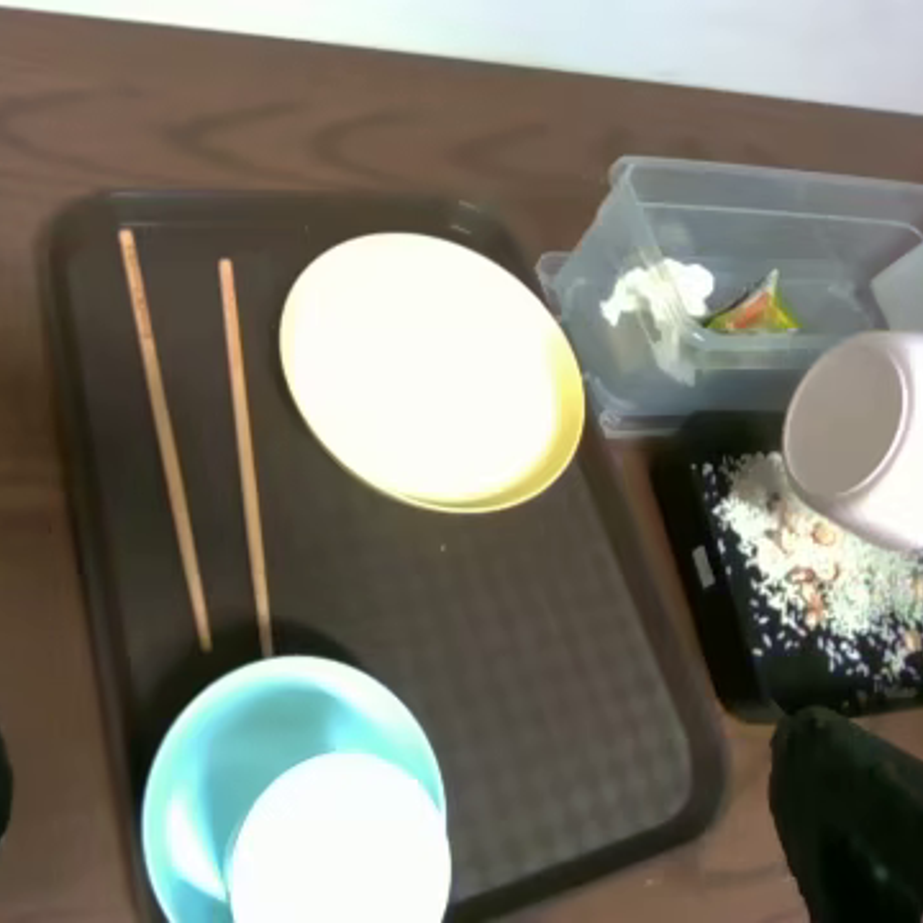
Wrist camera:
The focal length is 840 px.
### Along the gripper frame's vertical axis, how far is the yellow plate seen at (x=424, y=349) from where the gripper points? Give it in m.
You'd move 0.087 m down.

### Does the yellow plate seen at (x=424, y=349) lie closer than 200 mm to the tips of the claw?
no

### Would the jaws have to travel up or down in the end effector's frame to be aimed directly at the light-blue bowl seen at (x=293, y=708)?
Shift down.

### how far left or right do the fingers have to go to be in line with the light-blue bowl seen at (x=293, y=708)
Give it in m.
I'd say 0.036 m left.

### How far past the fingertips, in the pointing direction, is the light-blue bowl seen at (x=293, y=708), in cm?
Looks like 19.2 cm.

